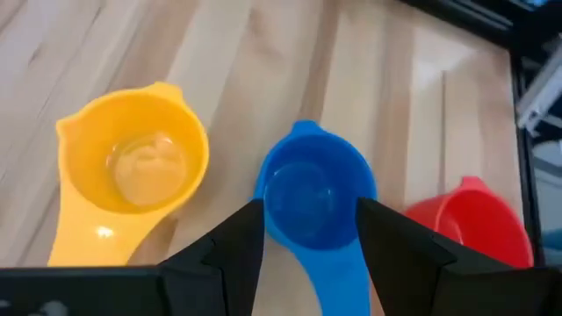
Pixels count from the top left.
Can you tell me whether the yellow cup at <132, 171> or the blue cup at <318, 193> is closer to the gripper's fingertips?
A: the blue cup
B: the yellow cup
A
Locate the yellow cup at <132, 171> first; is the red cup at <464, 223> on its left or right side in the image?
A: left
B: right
B
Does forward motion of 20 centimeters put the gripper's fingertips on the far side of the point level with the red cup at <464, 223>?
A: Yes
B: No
A
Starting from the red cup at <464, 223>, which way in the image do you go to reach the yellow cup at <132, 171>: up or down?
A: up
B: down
A
